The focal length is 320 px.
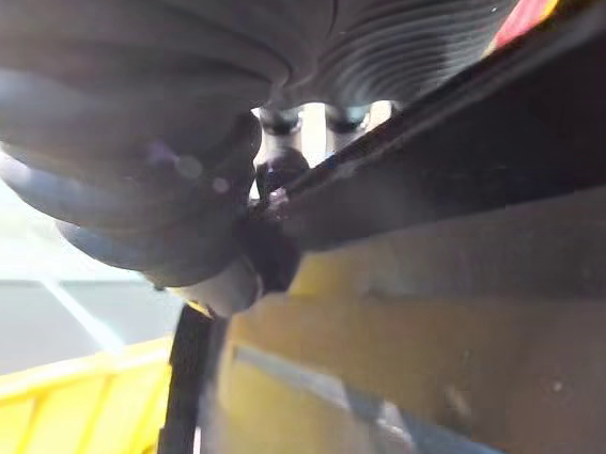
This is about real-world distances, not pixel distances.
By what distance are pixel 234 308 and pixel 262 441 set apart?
47 millimetres

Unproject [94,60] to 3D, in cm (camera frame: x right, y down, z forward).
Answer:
(-2.6, -2.1, 4.0)

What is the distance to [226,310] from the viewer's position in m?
0.086

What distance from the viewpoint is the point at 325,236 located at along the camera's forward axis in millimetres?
75

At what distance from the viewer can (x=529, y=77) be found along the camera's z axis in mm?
41

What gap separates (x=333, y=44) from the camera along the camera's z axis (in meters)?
0.061

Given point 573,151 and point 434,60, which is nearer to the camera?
point 573,151

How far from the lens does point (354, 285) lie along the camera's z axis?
0.071 metres

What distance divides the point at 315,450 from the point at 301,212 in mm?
61

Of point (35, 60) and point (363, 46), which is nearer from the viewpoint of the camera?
point (35, 60)

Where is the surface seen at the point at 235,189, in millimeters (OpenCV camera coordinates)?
(-14, -8, 68)

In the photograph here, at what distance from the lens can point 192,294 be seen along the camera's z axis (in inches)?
3.16

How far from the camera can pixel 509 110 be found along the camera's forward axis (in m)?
0.045

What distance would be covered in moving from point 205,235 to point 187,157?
2.2 cm

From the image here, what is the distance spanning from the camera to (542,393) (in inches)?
1.74

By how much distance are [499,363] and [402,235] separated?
25mm

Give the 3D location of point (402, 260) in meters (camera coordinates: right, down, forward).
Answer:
(0.019, 0.006, 0.063)

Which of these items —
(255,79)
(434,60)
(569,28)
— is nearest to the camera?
(569,28)

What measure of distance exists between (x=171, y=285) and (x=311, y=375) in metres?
0.042

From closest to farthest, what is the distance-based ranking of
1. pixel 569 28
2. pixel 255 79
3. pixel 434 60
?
pixel 569 28
pixel 255 79
pixel 434 60

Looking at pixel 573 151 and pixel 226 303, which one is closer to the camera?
pixel 573 151

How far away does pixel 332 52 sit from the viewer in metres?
0.066
